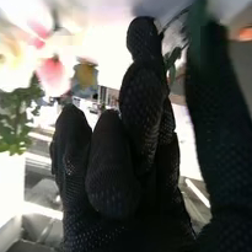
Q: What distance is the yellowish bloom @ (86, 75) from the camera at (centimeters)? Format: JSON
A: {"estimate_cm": 21.1}
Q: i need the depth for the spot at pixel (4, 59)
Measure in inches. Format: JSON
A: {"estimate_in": 5.3}
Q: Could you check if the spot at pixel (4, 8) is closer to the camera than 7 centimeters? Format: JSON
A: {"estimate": false}
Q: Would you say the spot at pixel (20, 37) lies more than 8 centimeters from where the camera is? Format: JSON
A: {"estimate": true}
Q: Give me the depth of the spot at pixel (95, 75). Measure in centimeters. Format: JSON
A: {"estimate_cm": 21.8}
